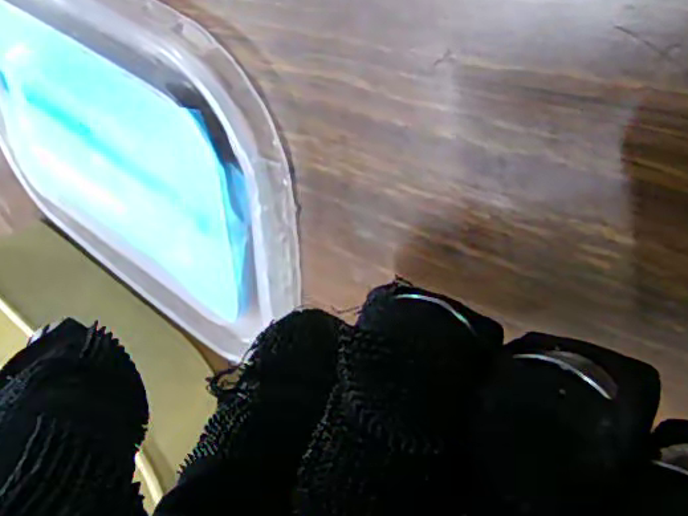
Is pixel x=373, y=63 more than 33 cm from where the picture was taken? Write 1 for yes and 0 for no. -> 0
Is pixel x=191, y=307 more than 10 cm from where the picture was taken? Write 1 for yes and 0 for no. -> 1
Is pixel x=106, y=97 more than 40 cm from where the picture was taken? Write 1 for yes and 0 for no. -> 0
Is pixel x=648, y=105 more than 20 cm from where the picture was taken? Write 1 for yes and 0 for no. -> 0
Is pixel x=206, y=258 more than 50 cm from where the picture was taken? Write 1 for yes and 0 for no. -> 0
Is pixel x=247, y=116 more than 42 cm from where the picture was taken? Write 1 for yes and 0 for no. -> 0
